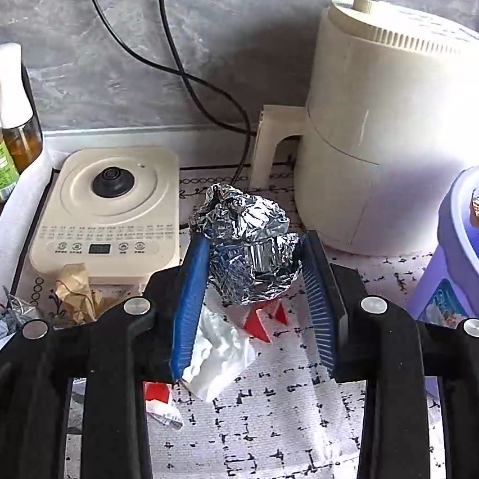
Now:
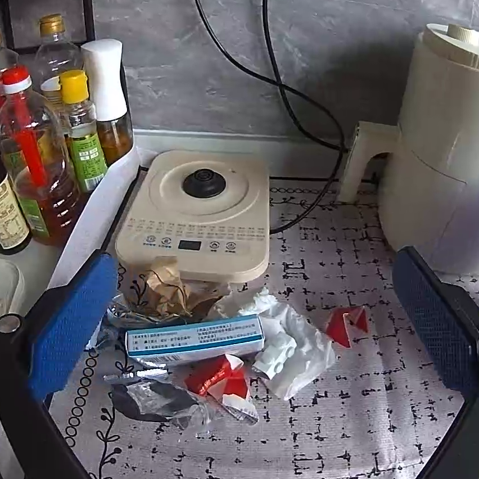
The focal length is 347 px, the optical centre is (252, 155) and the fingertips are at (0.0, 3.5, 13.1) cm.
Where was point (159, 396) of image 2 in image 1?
[81, 407]
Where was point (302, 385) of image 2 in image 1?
[224, 385]
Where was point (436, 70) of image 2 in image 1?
[342, 47]
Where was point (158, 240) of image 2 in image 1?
[69, 247]
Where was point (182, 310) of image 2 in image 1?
[91, 318]
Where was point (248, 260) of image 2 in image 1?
[157, 259]
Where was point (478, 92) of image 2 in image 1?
[387, 68]
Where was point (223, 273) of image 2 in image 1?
[134, 275]
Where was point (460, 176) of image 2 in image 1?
[372, 157]
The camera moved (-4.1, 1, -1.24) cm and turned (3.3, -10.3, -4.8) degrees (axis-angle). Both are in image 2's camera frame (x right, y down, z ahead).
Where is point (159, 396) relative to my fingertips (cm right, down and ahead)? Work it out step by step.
Match in image 1: (81, 407)
Lens distortion: too large to triangulate
Estimated depth ≈ 20.3 cm
Right of the camera ≈ -6.8 cm
Down from the camera ≈ 17.7 cm
Offset = (right, down, depth) - fingertips = (-6.8, 17.7, 20.3) - (0.0, 3.5, 13.1) = (-6.8, 14.2, 7.2) cm
Would closing now pinch that exact spot? no
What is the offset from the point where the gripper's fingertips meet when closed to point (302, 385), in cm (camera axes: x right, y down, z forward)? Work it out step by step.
Match in image 1: (224, 385)
Lens distortion: too large to triangulate
Estimated depth ≈ 24.8 cm
Right of the camera ≈ 4.3 cm
Down from the camera ≈ 19.8 cm
Offset = (right, down, depth) - fingertips = (4.3, 19.8, 24.8) - (0.0, 3.5, 13.1) = (4.3, 16.3, 11.7) cm
Would closing now pinch that exact spot? no
